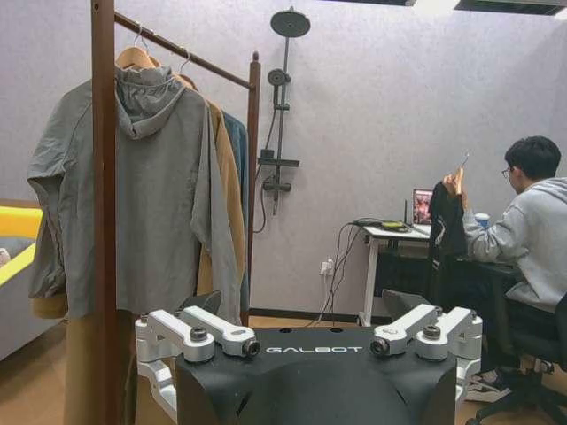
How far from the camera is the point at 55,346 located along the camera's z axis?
195.3cm

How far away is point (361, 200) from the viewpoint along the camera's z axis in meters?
2.439

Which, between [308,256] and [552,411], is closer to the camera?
[552,411]

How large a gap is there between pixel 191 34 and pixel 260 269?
1674 mm

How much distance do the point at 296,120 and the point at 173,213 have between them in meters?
1.588

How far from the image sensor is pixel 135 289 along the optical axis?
3.447 ft

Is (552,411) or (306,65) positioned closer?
(552,411)

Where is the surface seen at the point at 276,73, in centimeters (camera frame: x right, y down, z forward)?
(-5.4, -88.9, 213.6)

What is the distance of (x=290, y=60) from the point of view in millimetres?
2331

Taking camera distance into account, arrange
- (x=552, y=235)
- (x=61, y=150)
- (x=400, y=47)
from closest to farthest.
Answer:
(x=61, y=150)
(x=552, y=235)
(x=400, y=47)

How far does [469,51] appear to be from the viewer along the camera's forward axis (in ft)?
7.554

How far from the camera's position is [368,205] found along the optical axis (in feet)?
8.016

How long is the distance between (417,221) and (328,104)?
97.3 cm

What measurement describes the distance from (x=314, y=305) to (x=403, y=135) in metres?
1.339

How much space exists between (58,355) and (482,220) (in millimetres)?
2593

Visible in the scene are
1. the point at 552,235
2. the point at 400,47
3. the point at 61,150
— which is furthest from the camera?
the point at 400,47

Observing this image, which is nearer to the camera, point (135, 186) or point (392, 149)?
point (135, 186)

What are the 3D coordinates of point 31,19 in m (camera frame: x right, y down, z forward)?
(-1.671, -1.305, 2.282)

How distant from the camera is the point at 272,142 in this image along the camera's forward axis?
2.392 meters

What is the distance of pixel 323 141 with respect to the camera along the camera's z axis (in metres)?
2.393

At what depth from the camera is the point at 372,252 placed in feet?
7.291

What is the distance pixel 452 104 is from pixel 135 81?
83.73 inches

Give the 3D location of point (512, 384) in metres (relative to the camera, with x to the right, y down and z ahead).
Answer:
(1.077, 0.792, 1.650)
